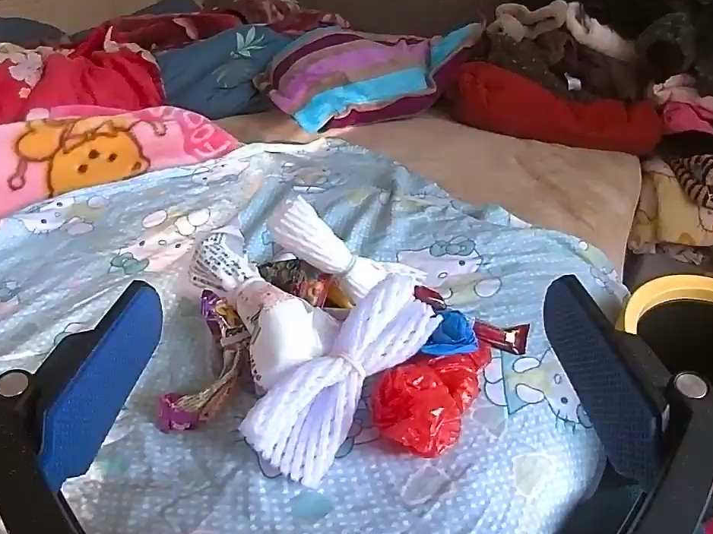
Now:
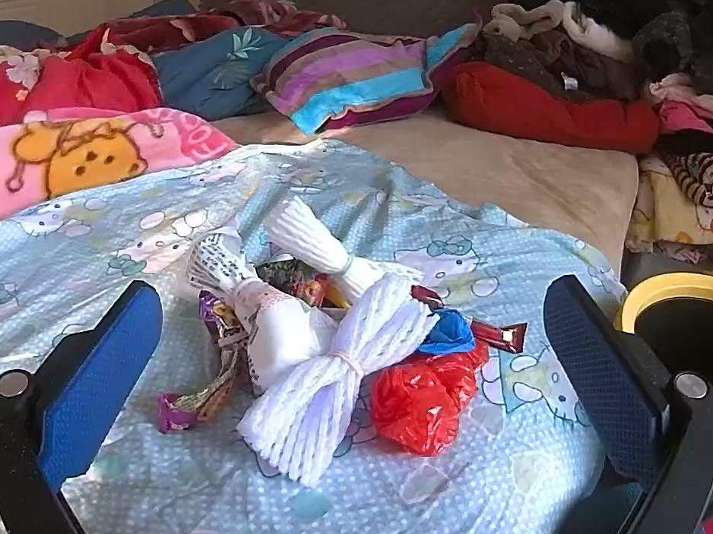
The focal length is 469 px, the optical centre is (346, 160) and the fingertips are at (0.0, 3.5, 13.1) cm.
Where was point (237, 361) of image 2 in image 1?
[239, 361]
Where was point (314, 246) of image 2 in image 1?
[317, 246]
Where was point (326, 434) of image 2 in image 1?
[328, 435]
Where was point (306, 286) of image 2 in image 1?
[309, 286]
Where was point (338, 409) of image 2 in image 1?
[340, 410]
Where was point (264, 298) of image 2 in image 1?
[266, 297]
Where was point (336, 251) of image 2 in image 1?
[339, 251]
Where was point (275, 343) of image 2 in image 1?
[278, 343]
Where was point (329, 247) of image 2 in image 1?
[332, 247]
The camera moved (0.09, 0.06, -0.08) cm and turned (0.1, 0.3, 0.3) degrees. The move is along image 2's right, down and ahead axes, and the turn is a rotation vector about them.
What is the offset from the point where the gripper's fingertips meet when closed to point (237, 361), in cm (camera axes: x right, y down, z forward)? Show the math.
Same point in image 1: (239, 361)
Lens distortion: too large to triangulate
Depth by eye ≈ 30.4 cm
Right of the camera ≈ -7.7 cm
Down from the camera ≈ 14.2 cm
From the fingertips = (right, down, depth) − fingertips = (-7.7, 14.2, 30.4) − (0.0, 3.5, 13.1) = (-7.7, 10.7, 17.3) cm
Would closing now pinch that exact spot? no
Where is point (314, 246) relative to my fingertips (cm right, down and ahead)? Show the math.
Same point in image 1: (317, 246)
Lens distortion: small
Corrected for the turn = (317, 246) rotated by (-0.1, -0.3, -0.3) degrees = (315, 247)
Disparity in x = 315 − 314 = 1 px, too small to triangulate
Depth by eye ≈ 34.8 cm
Right of the camera = (x − centre x) × depth ÷ focal length = (314 − 346) × 34.8 ÷ 469 = -2.4 cm
Down from the camera = (y − centre y) × depth ÷ focal length = (246 − 160) × 34.8 ÷ 469 = 6.4 cm
From the fingertips = (right, down, depth) − fingertips = (-2.4, 6.4, 34.8) − (0.0, 3.5, 13.1) = (-2.4, 2.9, 21.7) cm
Would closing now pinch that exact spot? no
